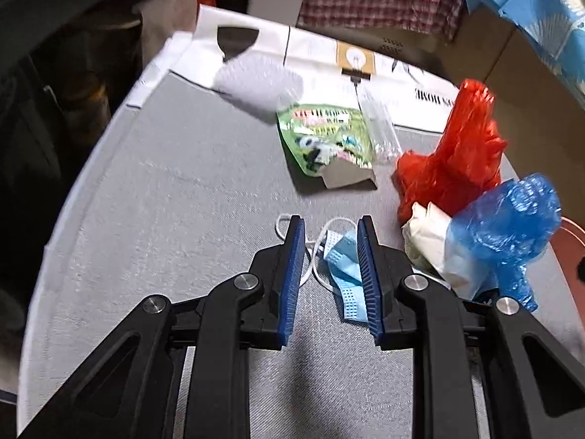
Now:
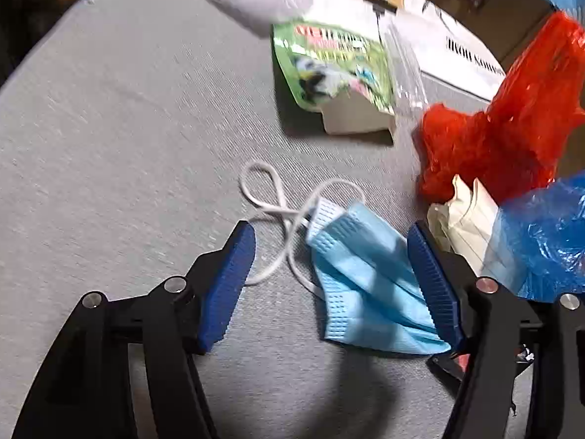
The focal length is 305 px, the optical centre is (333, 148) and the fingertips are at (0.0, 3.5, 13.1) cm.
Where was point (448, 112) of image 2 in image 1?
[414, 157]
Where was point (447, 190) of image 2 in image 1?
[411, 213]
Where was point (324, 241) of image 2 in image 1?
[334, 256]
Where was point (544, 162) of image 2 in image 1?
[475, 181]
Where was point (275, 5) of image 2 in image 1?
[275, 98]
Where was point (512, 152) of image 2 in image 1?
[457, 178]
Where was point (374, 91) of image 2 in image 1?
[356, 154]
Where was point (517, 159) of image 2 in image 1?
[463, 181]
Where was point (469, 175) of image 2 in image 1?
[429, 199]
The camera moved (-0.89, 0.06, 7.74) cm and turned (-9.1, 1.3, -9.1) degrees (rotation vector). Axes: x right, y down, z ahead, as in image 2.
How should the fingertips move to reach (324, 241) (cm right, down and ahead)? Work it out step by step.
Same point in image 1: (334, 256)
Lens distortion: too large to triangulate
Depth ≈ 11.9 cm
Right of the camera ≈ -0.3 cm
Down from the camera ≈ 3.8 cm
Offset = (right, down, depth) − fingertips = (-0.3, 3.8, 11.9) − (0.0, 3.5, 13.1) = (-0.3, 0.3, -1.2) cm
Would the fingertips close on that exact spot? yes
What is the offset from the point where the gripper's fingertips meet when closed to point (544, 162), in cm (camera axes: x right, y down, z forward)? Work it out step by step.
Same point in image 1: (475, 181)
Lens distortion: too large to triangulate
Depth ≈ 12.2 cm
Right of the camera ≈ 10.3 cm
Down from the camera ≈ 0.7 cm
Offset = (right, down, depth) − fingertips = (10.3, 0.7, 12.2) − (0.0, 3.5, 13.1) = (10.3, -2.8, -0.9) cm
Would the fingertips close on that exact spot? no
